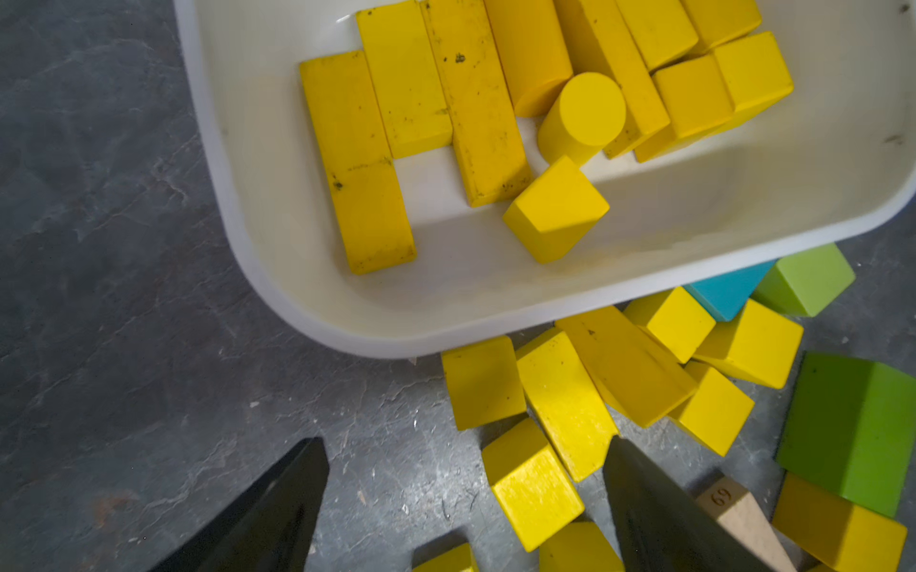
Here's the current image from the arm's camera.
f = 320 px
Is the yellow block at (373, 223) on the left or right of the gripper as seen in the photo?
Left

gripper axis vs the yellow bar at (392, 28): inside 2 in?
No

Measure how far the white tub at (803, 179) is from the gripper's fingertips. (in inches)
Approximately 7.0 in

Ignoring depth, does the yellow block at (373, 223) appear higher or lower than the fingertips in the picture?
Higher

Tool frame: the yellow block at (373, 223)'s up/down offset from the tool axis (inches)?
Up 1.8 in

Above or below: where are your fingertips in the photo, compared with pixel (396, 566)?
Above

